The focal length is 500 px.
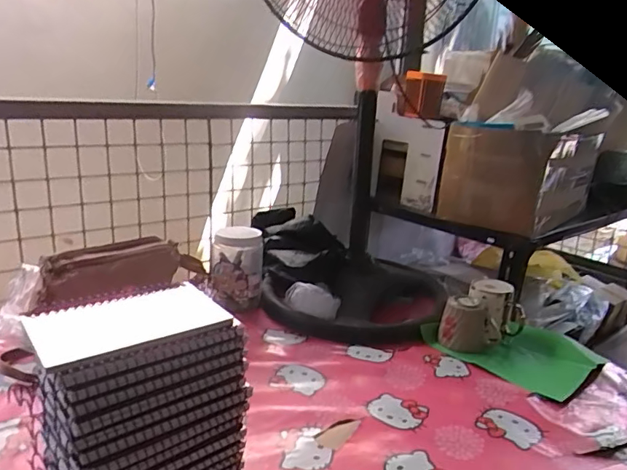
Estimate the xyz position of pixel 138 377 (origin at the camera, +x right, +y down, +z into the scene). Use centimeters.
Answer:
(-11.9, 9.7, 33.8)

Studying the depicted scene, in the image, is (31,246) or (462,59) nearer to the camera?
(31,246)

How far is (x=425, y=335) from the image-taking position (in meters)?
0.909

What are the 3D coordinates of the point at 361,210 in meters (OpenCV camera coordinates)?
(0.126, -0.064, 1.305)

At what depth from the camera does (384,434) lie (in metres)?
0.665

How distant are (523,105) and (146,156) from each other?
0.783 m

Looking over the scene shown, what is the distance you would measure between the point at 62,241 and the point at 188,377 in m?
0.699

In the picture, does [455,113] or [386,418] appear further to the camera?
[455,113]

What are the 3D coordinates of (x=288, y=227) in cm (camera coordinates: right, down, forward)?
(-5.5, -1.7, 110.1)

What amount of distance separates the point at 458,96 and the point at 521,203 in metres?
0.455

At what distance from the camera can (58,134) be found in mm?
890

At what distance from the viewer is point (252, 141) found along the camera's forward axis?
115.8 cm

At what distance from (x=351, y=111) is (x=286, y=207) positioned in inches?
13.65

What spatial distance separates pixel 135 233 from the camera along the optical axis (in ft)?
3.317

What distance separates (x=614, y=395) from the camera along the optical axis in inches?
30.33

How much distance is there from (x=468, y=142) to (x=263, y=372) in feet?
2.090

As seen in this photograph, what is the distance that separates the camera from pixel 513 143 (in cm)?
99.9

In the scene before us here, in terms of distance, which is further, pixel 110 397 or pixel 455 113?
pixel 455 113

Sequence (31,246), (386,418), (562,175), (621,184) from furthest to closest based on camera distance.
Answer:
(621,184), (562,175), (31,246), (386,418)

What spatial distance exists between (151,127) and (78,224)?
0.770 ft

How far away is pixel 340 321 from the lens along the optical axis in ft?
2.987

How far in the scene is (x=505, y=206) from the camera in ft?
3.372

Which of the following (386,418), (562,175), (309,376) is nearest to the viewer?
(386,418)
